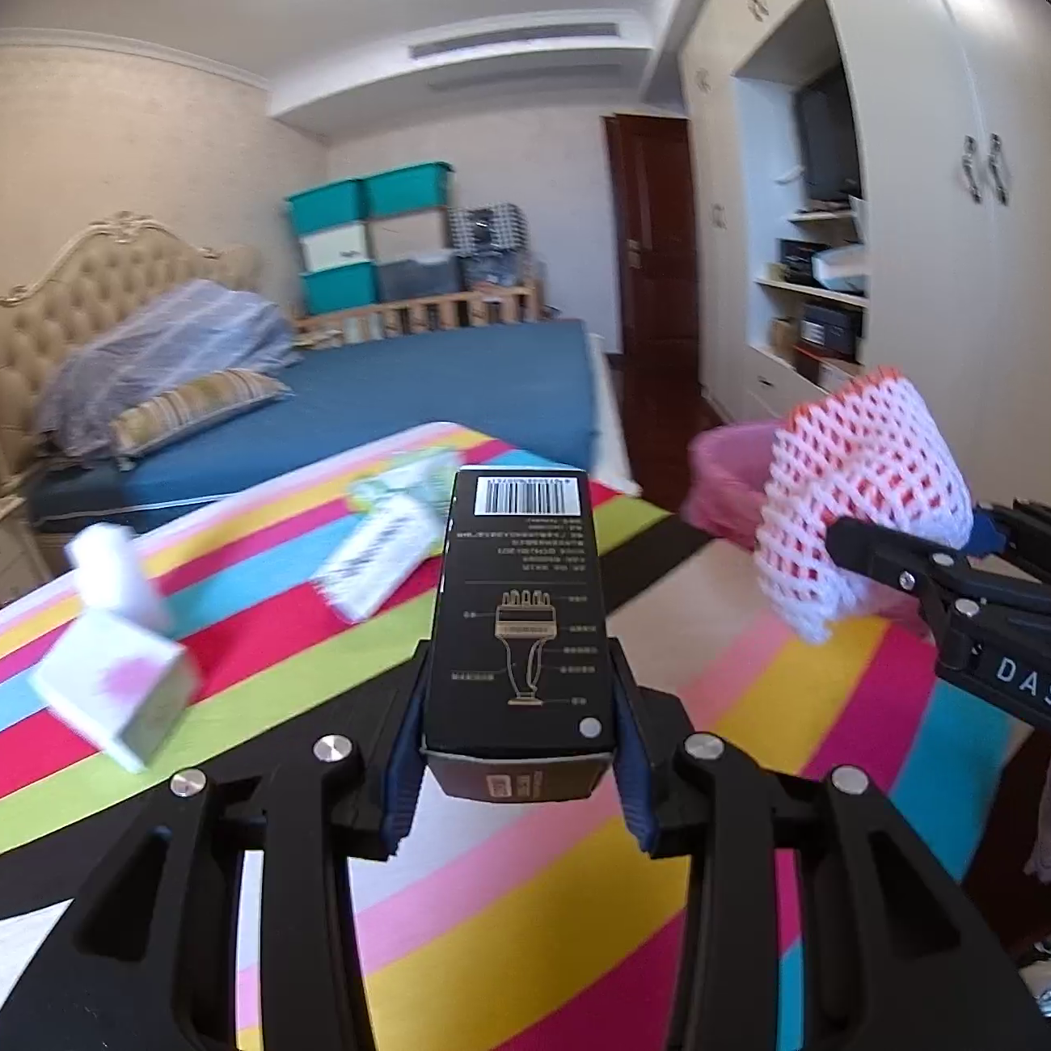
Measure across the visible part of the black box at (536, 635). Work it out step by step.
Real span ≈ 3.7 cm
Edge pixels: (432, 635), (605, 635)
Apparent span = 605 - 432 = 173 px
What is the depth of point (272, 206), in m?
2.66
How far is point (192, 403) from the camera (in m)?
1.16
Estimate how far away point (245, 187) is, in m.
2.33
